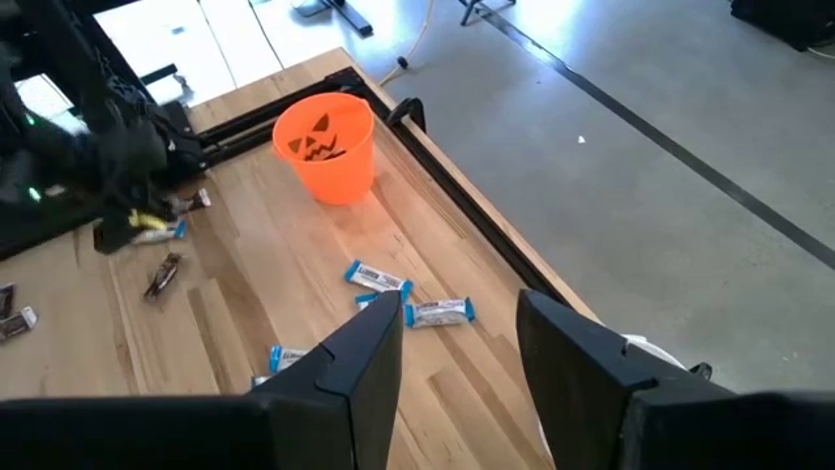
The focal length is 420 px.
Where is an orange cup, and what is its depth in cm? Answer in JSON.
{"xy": [322, 129], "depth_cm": 69.1}
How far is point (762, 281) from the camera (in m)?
1.482
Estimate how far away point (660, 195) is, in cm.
171.8
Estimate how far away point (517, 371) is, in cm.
51.7
